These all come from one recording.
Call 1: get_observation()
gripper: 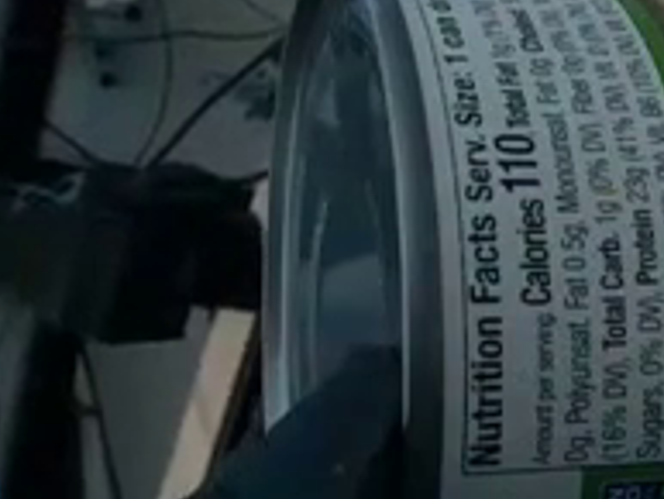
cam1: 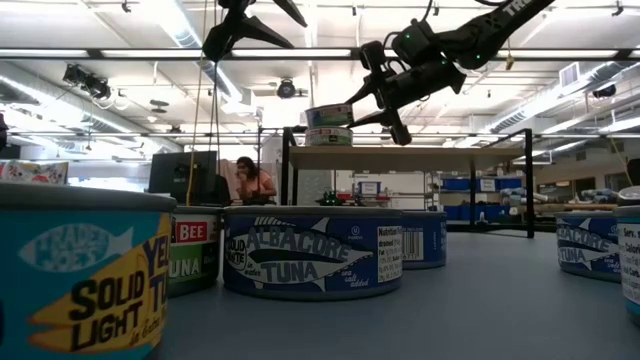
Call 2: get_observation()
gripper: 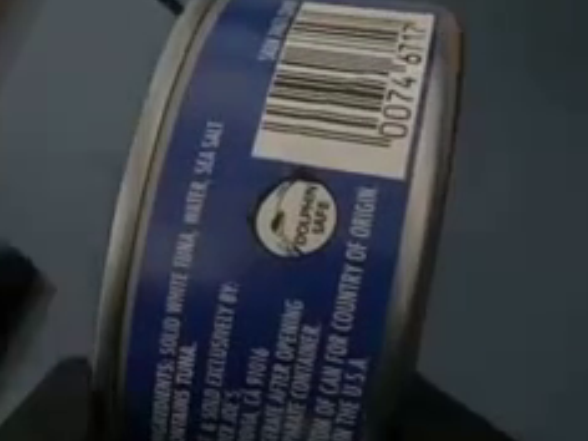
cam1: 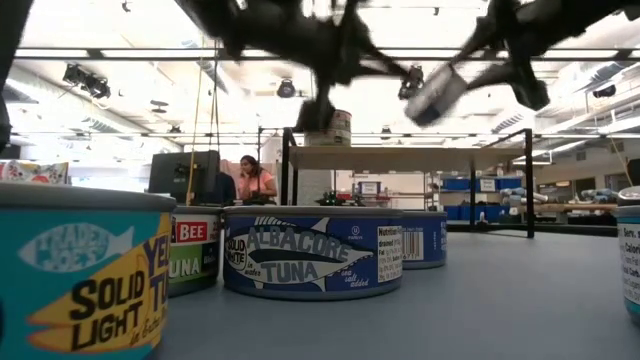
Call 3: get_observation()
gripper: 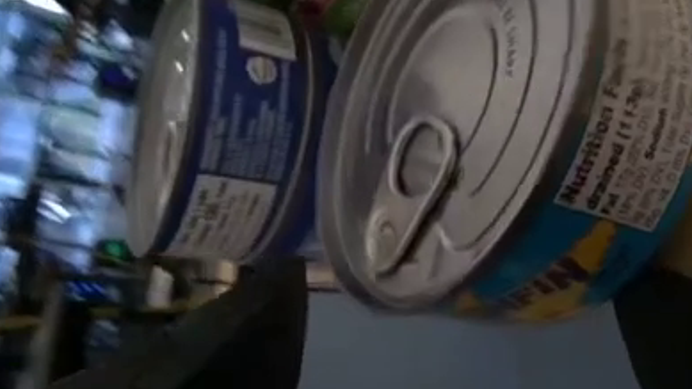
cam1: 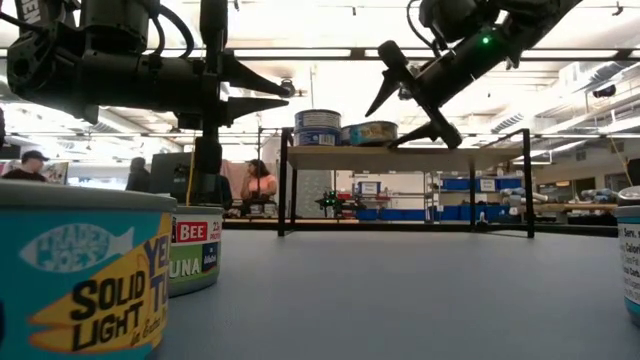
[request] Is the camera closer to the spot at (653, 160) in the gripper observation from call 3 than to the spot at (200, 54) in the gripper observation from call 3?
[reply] Yes
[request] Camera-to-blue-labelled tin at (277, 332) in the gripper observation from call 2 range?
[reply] Close to 94 mm.
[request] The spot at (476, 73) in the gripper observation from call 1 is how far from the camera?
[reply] Looks like 99 mm.
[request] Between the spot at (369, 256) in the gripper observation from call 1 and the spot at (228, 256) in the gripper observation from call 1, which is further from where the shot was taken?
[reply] The spot at (228, 256) in the gripper observation from call 1 is the farther one.
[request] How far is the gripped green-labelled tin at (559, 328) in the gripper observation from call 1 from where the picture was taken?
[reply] 91 mm.
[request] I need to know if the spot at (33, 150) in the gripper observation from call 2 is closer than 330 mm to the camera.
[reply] No
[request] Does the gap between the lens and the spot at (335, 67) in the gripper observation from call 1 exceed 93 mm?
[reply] Yes
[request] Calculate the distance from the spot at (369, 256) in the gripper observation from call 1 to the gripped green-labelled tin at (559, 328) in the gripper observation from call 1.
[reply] 48 mm or so.
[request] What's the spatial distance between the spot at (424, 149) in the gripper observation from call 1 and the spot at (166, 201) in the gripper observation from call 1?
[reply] I get 510 mm.
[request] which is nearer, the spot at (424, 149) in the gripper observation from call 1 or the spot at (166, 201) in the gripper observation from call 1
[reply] I'd say the spot at (424, 149) in the gripper observation from call 1.
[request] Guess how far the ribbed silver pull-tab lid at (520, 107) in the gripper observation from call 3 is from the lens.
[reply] Roughly 85 mm.
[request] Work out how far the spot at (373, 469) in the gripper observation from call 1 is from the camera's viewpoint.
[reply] Around 82 mm.
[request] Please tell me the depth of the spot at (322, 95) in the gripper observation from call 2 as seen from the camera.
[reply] I'd say 101 mm.
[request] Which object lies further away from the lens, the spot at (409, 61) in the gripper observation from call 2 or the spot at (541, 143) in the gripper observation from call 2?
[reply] The spot at (541, 143) in the gripper observation from call 2, I'd say.
